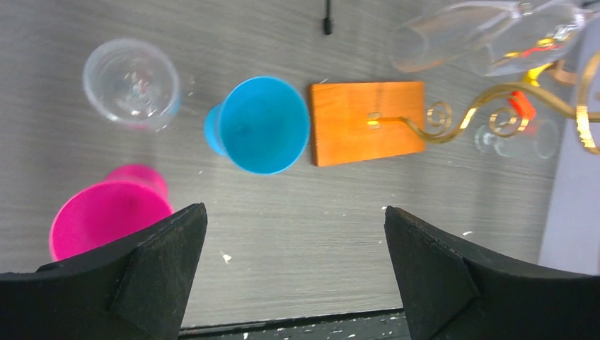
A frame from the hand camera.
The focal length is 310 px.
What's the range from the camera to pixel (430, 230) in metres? 0.105
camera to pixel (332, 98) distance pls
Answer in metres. 0.451
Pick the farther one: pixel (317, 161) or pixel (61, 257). pixel (317, 161)
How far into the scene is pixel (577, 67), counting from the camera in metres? 0.735
